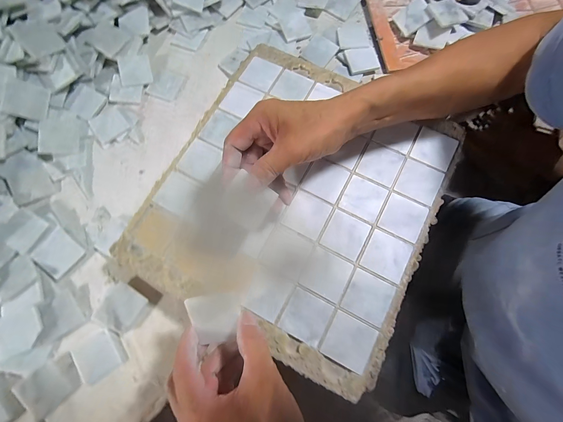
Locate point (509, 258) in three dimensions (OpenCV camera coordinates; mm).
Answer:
(214, 45, 242)

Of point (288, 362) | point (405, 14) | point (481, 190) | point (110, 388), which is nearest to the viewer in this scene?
point (288, 362)

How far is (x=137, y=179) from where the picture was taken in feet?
1.257

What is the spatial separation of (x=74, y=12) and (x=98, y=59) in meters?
0.068

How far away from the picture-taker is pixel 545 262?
0.674 ft

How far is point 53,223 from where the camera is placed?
0.349 meters

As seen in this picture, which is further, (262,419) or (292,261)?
(292,261)

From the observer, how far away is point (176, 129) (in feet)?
1.332

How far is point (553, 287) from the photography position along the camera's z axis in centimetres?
19.5

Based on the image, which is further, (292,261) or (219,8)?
(219,8)

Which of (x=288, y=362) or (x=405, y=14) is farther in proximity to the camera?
(x=405, y=14)

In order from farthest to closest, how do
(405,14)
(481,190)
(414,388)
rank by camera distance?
(481,190)
(405,14)
(414,388)

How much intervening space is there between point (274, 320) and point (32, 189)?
1.263ft

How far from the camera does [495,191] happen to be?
1.006 metres

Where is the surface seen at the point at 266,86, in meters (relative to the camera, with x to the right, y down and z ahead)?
(-0.021, -0.173, 0.357)

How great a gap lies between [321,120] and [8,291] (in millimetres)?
421

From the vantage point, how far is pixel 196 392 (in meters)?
0.191

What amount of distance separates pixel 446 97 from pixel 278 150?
190mm

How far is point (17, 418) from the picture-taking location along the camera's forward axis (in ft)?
0.958

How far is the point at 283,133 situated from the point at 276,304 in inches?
7.20

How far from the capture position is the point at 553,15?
249 millimetres

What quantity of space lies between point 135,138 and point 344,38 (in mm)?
375

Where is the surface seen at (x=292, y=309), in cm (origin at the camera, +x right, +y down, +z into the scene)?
(1.2, 10.9, 28.5)
